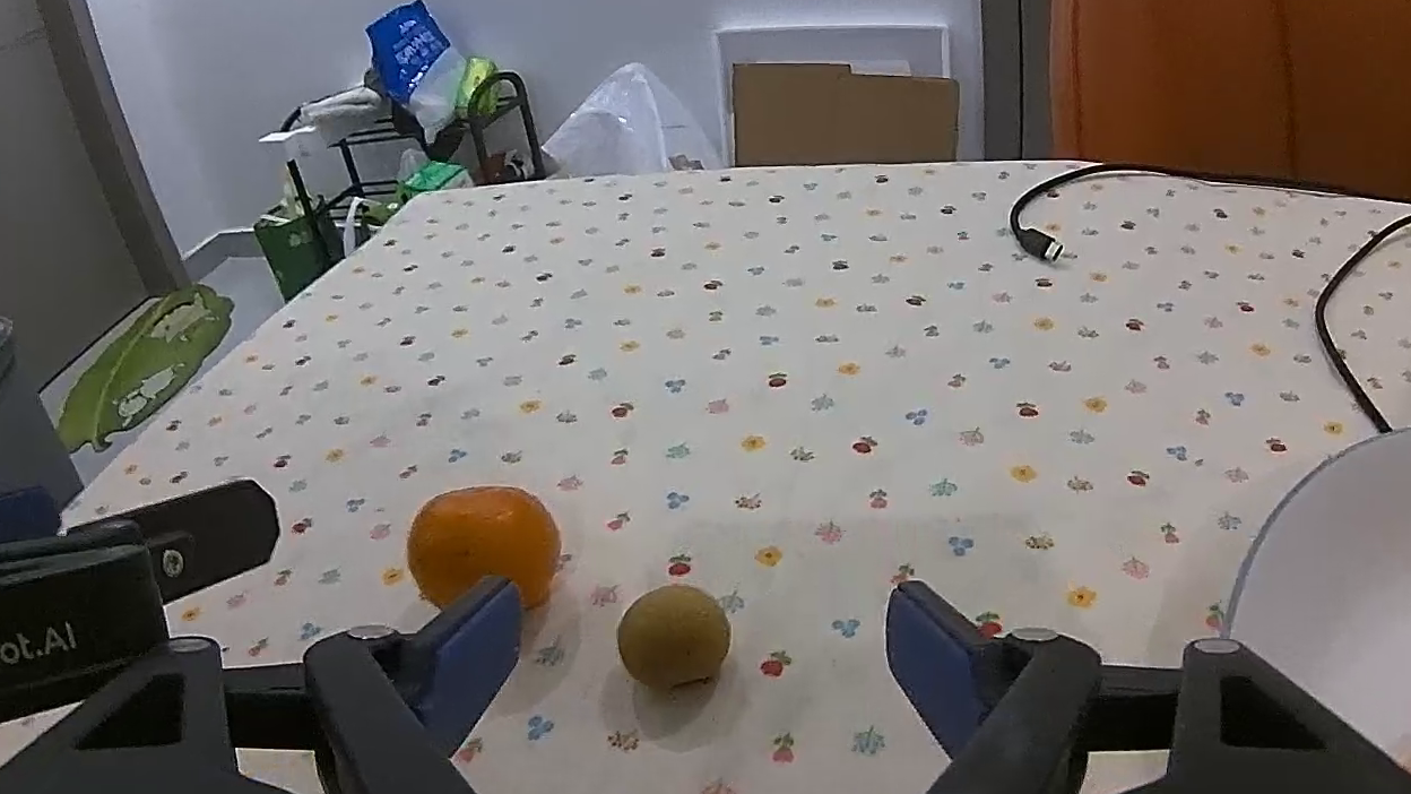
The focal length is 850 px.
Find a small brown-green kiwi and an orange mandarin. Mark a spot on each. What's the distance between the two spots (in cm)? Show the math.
Small brown-green kiwi: at (675, 637), depth: about 20.0 cm
Orange mandarin: at (483, 544), depth: about 21.8 cm
Difference in the image plane: about 5.5 cm
Depth difference = 21.8 - 20.0 = 1.8 cm
Total distance = sqrt(difference in the image plane^2 + depth difference^2) = sqrt(5.5^2 + 1.8^2) = 5.8 cm
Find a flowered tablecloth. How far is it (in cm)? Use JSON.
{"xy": [791, 346], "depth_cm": 32.3}
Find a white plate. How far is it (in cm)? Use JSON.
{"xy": [1379, 550], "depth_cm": 16.5}
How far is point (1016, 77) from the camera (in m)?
1.46
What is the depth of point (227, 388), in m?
0.37
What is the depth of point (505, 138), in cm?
184.6
